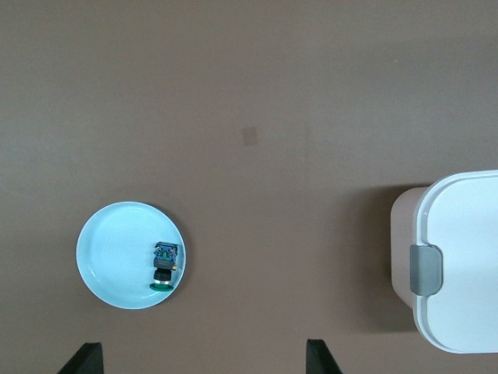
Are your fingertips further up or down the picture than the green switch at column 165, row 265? Down.
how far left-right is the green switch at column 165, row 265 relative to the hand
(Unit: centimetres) 9.3 cm left.
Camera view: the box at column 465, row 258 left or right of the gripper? Right.
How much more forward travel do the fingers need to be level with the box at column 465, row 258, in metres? 0.263 m.
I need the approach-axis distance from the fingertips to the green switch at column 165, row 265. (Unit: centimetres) 39.7 cm.
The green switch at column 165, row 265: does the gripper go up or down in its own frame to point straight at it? Down.
